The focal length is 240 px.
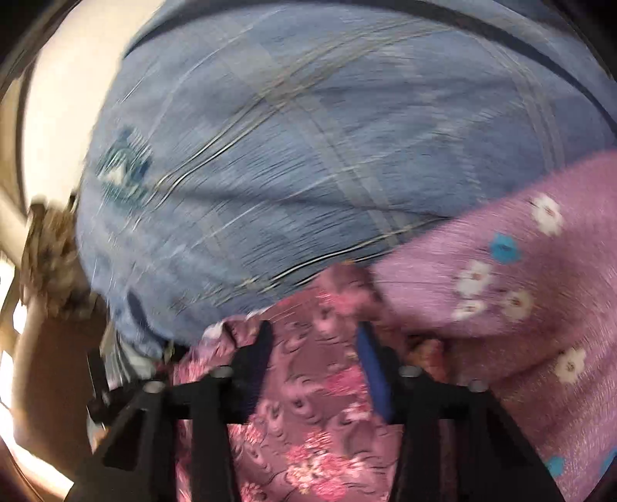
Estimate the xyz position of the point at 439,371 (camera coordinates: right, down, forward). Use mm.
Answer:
(73, 62, 113)

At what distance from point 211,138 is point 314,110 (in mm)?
91

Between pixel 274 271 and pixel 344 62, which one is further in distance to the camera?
pixel 274 271

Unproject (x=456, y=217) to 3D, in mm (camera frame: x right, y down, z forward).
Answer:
(98, -32, 138)

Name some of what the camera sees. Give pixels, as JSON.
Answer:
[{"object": "cream wall", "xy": [58, 116]}, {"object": "lilac cloth", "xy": [520, 308]}]

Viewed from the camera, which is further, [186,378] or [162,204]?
[186,378]

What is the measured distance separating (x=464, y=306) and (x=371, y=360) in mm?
63

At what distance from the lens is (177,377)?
0.314 meters

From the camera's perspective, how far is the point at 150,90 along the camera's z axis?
0.481ft

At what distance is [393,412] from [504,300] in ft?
0.273

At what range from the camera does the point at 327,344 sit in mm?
173

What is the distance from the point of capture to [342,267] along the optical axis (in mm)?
182

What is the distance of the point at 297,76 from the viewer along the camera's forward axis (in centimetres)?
12.0

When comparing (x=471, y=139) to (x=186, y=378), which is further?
(x=186, y=378)

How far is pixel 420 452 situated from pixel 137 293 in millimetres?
491

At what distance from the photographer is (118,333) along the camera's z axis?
0.501 metres

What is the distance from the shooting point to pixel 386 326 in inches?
5.75

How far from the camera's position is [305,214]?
7.04 inches
